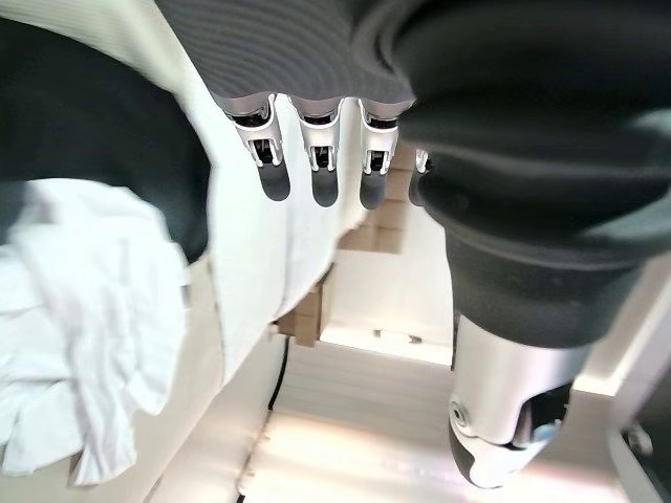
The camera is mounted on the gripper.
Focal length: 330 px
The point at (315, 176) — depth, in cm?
~16.1 centimeters.

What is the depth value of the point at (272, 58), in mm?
~68 millimeters.

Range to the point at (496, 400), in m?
~0.078 meters.

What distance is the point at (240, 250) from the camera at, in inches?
~26.6 inches.

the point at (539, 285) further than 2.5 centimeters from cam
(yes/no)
Yes.

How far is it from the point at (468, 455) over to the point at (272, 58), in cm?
~11.1 centimeters.

